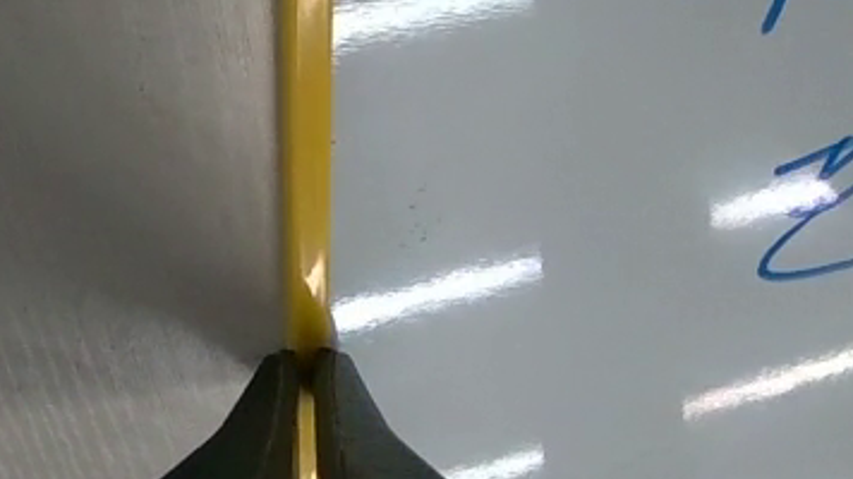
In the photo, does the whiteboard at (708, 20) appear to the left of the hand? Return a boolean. false
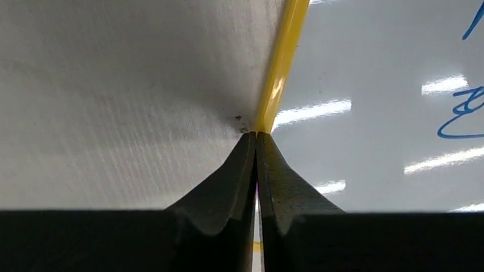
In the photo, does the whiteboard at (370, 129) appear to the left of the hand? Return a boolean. false
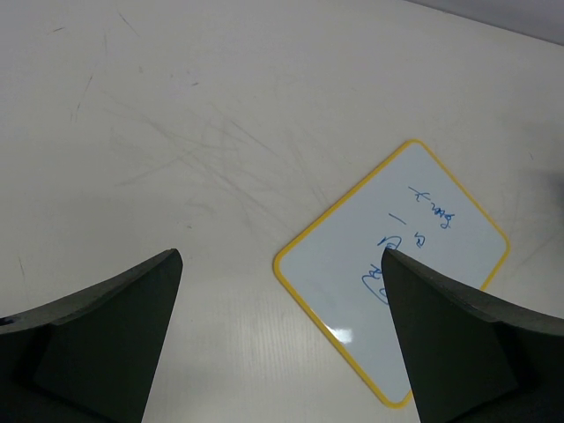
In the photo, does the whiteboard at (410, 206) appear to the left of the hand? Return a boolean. false
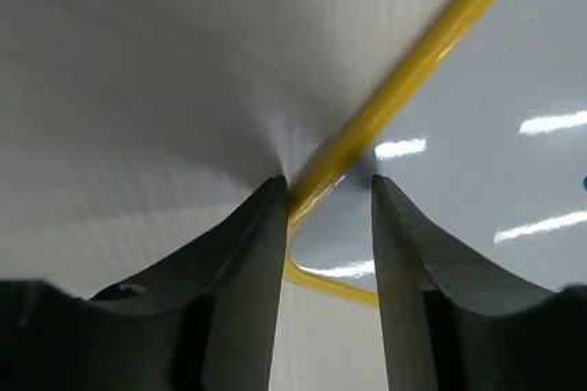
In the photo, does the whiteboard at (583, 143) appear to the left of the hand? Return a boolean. false
